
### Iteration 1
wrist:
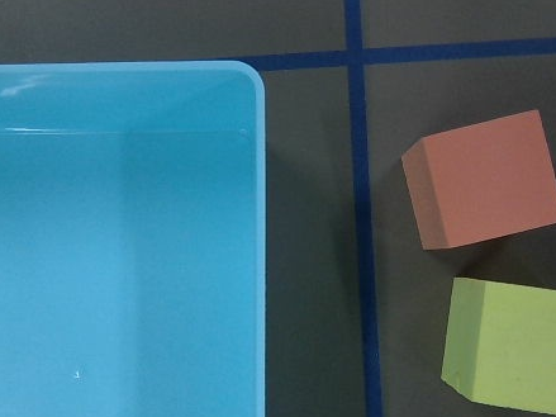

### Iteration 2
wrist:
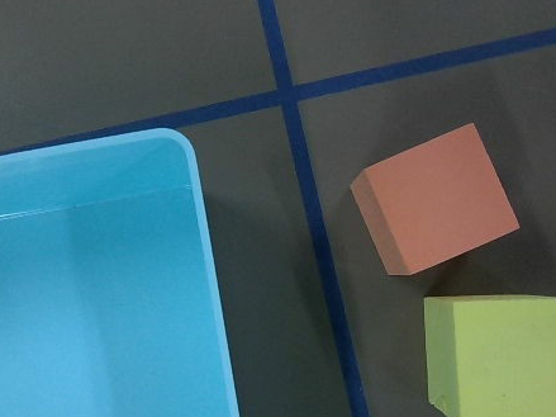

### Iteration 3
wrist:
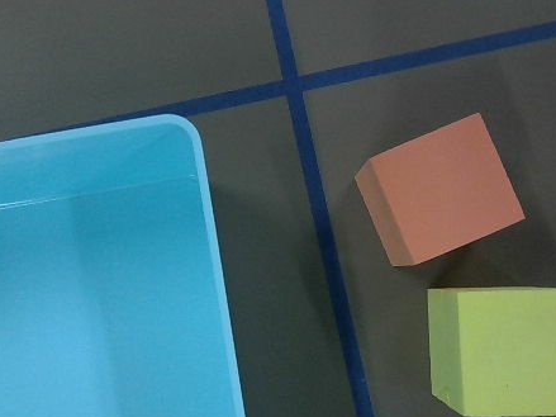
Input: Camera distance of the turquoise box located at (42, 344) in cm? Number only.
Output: 34.7
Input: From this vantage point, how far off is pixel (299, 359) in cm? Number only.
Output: 35.3
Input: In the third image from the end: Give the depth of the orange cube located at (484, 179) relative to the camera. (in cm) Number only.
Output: 31.3
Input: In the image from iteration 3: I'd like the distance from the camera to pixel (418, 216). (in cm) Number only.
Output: 30.7
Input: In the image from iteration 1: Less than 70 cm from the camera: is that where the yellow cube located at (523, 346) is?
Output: yep
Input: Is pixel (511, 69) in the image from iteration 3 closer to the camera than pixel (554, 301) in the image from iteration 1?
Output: nope
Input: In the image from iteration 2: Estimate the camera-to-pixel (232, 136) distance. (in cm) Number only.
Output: 36.7
